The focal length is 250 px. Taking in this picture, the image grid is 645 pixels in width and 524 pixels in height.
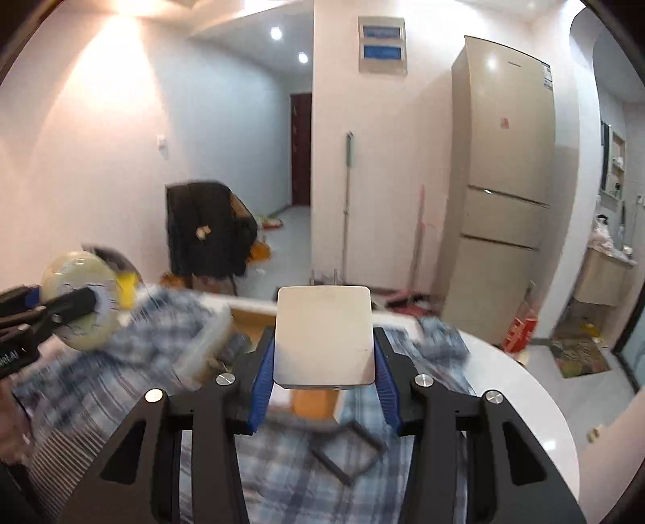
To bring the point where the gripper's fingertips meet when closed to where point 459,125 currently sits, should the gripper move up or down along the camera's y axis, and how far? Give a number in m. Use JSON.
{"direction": "up", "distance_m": 0.838}

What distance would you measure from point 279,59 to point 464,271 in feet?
11.352

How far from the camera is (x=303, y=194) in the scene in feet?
14.556

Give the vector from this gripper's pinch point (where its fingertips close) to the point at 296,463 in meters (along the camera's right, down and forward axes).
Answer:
(-0.031, 0.196, 0.099)

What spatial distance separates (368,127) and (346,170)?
1.113 feet

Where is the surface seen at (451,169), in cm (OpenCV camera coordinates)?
(82.1, -63.1, 131.7)

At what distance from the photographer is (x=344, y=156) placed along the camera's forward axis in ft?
5.051

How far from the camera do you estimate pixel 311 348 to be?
10.5 centimetres

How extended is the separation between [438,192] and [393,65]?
0.929 metres

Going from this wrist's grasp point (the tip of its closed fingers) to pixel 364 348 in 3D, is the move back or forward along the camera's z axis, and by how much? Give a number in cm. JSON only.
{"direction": "back", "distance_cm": 2.4}

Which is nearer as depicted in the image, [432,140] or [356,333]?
[356,333]

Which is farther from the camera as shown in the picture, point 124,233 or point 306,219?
point 306,219

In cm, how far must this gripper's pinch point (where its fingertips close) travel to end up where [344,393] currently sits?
21.0

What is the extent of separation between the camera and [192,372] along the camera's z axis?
0.328m

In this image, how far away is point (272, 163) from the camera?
3638 mm

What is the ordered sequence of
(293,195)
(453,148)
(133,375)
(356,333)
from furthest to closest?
(293,195)
(453,148)
(133,375)
(356,333)

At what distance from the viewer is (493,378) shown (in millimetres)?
324

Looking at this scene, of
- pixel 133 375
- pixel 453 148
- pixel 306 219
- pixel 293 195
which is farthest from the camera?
pixel 293 195

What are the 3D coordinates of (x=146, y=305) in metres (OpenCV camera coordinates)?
(-0.393, 0.081, 0.453)

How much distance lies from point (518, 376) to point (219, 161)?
9.649 feet

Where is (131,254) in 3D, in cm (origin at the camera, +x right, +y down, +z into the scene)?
(-148.7, -11.2, 152.3)

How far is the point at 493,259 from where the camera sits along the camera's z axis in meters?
1.078

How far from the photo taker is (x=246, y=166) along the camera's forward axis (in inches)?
116.63

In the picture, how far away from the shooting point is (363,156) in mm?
1508

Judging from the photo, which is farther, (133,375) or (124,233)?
(124,233)

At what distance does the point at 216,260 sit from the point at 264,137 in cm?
256.8

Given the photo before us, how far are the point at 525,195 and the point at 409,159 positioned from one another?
30.96 inches
